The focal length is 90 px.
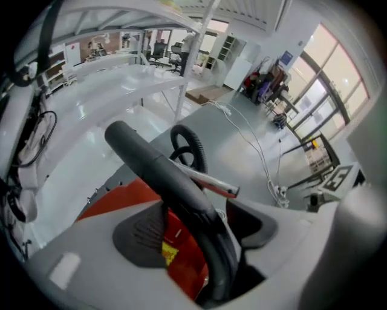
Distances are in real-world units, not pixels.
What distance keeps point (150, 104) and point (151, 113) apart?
1.127 ft

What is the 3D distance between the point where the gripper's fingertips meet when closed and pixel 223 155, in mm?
696

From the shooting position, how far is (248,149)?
36.96 inches

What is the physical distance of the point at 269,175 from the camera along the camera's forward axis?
2.777 ft

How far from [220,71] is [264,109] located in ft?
6.50

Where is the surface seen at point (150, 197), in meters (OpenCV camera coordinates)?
(-0.058, 0.055, 0.102)

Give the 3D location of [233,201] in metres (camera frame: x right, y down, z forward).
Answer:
(0.044, 0.054, 0.095)

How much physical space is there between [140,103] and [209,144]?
1012 mm

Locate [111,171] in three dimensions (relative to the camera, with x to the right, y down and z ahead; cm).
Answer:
(-58.6, 11.7, 49.4)

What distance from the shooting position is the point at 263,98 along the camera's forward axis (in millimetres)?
2292

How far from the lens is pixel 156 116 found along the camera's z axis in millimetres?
921

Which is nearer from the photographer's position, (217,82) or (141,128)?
(141,128)

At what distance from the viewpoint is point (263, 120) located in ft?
5.81

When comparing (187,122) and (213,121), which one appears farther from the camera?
(213,121)

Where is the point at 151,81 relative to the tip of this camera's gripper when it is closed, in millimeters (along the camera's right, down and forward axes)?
(-244, -446, 275)

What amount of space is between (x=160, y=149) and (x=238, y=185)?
0.64 metres

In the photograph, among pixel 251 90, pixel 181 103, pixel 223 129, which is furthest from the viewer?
pixel 251 90

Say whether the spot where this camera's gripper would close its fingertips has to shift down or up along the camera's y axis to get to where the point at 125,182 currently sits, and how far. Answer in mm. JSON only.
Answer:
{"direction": "down", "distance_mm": 106}

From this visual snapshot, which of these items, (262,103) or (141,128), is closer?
(141,128)

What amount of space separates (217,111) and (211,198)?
110.4 centimetres

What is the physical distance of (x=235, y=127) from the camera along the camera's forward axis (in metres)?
1.08

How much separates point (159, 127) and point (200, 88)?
1944 millimetres

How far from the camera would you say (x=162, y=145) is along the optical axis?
621 mm

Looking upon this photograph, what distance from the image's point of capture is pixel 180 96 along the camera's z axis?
66.4 centimetres

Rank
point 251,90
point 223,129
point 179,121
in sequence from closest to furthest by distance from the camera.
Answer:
point 179,121 < point 223,129 < point 251,90

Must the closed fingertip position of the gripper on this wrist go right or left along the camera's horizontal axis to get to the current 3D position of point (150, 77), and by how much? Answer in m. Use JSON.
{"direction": "left", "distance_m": 0.278}

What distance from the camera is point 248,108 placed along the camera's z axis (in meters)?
1.85
